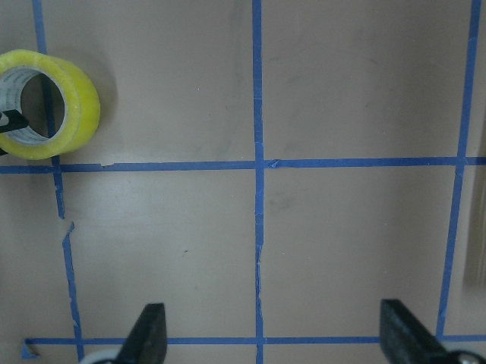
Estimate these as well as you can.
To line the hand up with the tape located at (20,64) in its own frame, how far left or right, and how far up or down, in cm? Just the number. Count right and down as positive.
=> -23.5, -15.3
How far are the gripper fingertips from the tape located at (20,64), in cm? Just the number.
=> 34.8
